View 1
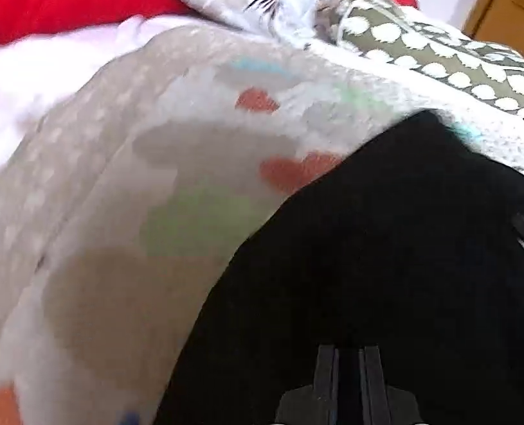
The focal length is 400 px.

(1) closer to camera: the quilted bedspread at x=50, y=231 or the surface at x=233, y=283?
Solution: The surface at x=233, y=283
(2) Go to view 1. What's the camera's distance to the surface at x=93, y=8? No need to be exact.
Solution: Approx. 0.52 m
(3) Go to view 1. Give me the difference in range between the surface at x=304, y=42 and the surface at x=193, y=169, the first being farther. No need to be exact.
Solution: Approx. 0.28 m
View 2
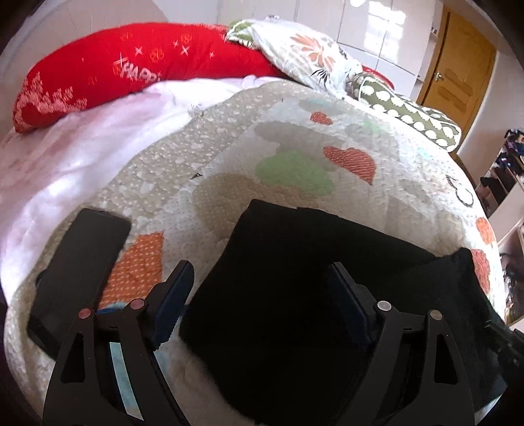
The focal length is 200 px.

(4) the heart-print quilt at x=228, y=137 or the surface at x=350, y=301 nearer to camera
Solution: The surface at x=350, y=301
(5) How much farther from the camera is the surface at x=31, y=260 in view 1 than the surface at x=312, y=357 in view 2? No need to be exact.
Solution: 0.14 m
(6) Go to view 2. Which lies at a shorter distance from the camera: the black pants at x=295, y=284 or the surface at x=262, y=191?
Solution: The black pants at x=295, y=284
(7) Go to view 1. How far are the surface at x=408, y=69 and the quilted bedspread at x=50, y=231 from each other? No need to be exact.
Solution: Approx. 0.58 m
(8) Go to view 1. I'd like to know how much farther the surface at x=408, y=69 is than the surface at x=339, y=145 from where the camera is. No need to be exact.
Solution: Approx. 0.22 m
